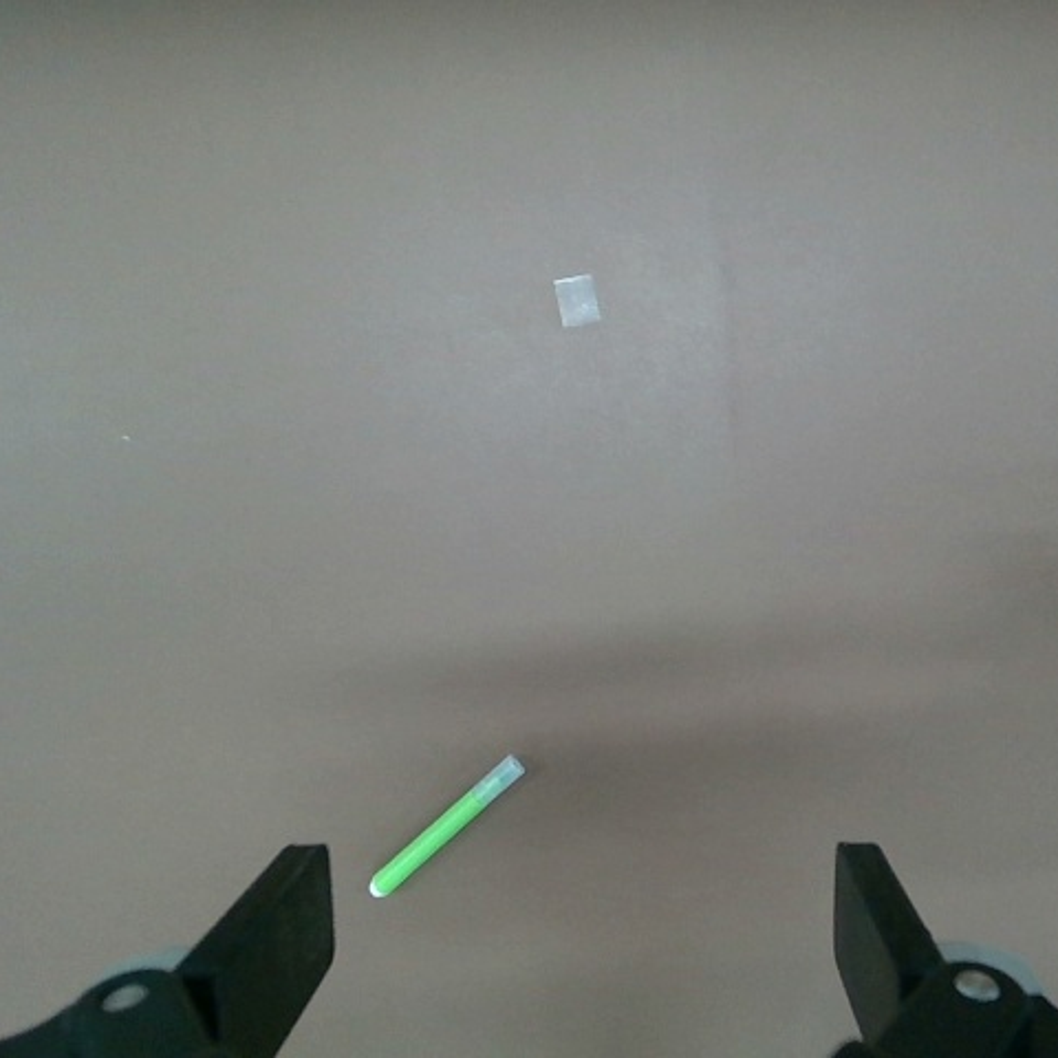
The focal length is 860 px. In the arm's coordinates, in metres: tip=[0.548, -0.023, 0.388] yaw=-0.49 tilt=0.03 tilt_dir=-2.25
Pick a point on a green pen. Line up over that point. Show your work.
Green pen: pixel (472, 803)
Spot straight below the gripper: (628, 560)
Gap right in the image ~ -0.108 m
Gap up in the image ~ -0.159 m
Image right, in the arm's axes = (cos(yaw), sin(yaw)) = (cos(-0.49), sin(-0.49)) = (0.882, -0.471)
Image up, in the arm's axes = (-sin(yaw), cos(yaw)) = (0.471, 0.882)
Move = gap right * image right + gap up * image up = -0.108 * (0.882, -0.471) + (-0.159) * (0.471, 0.882) = (-0.170, -0.089) m
New position = tip + move = (0.548, -0.023) + (-0.170, -0.089) = (0.378, -0.112) m
Length of the move = sqrt((-0.170)**2 + (-0.089)**2) = 0.192 m
Already lined up (within 0.02 m)? 0.192 >= 0.02, so no
